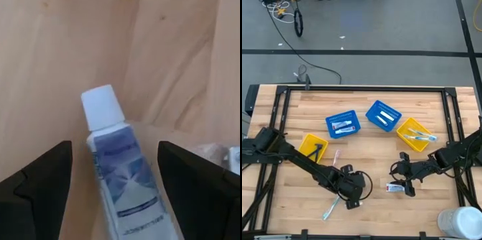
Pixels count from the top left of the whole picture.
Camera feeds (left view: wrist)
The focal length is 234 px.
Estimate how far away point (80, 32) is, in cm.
12.5
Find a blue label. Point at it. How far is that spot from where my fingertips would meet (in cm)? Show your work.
Where the fingertips would meet: at (116, 153), depth ≈ 11.0 cm
Blue label: at (113, 170), depth ≈ 10.0 cm
Ahead = object depth − fingertip depth = 10.0 − 11.0 = -1.0 cm
Right of the fingertips ≈ -0.2 cm
Down from the fingertips ≈ 0.6 cm
Straight-line distance = √(ahead² + right² + down²) = √((-1.0)² + (-0.2)² + 0.6²) = 1.2 cm
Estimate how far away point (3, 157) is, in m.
0.113
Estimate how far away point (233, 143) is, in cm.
12.4
